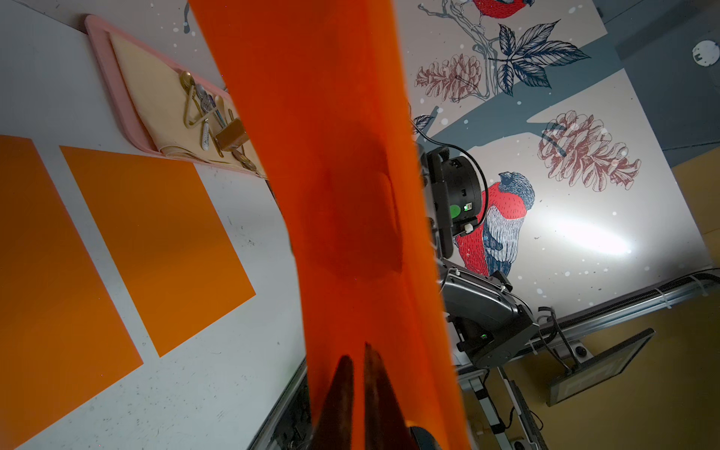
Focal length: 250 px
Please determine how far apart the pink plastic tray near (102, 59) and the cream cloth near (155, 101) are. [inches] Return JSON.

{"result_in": 3.4}

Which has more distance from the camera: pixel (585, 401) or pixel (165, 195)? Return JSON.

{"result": "pixel (585, 401)"}

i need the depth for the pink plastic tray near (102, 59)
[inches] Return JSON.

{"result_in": 17.5}

